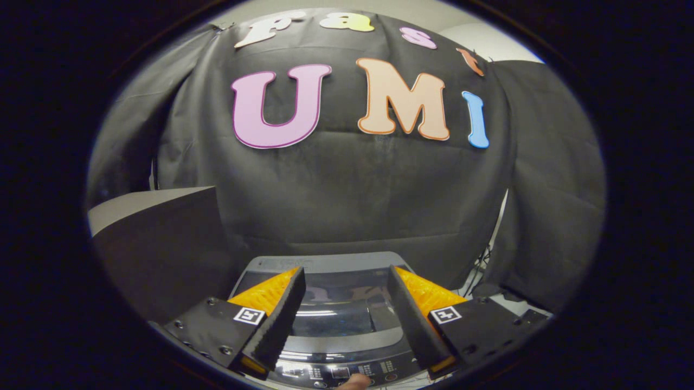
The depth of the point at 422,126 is 45.6 centimeters.
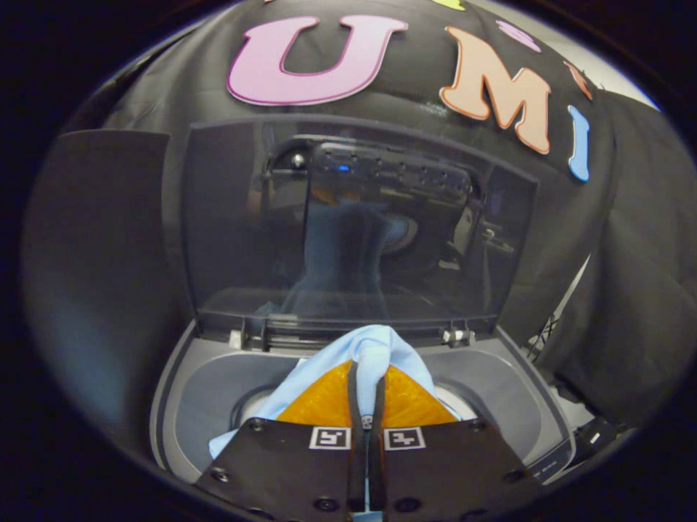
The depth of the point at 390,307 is 24.3 centimeters.
